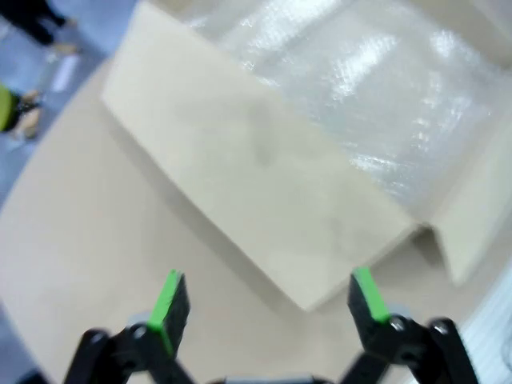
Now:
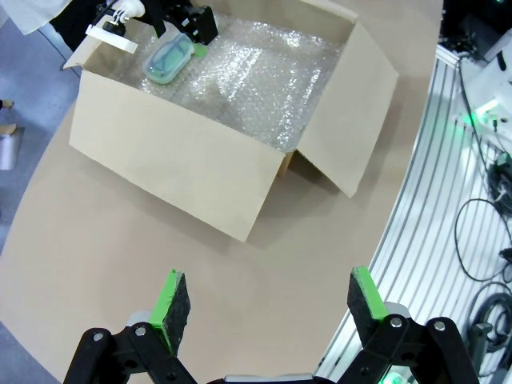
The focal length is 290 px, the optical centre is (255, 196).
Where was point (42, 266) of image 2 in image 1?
[42, 242]
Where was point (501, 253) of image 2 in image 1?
out of view
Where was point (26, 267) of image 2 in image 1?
[24, 236]
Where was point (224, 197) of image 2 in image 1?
[299, 245]
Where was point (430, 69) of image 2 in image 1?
out of view
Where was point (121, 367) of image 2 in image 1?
on the gripper
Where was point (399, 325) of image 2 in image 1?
on the gripper
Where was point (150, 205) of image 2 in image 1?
[191, 212]
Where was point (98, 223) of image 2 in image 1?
[118, 215]
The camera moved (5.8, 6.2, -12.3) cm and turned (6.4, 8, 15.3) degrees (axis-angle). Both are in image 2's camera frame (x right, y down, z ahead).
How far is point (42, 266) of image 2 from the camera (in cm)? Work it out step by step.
In image 1: (42, 242)
Lens distortion: too large to triangulate
Estimated depth: about 39.8 cm
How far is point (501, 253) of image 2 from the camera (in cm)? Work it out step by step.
In image 1: out of view, so can't triangulate
Estimated depth: about 48.3 cm
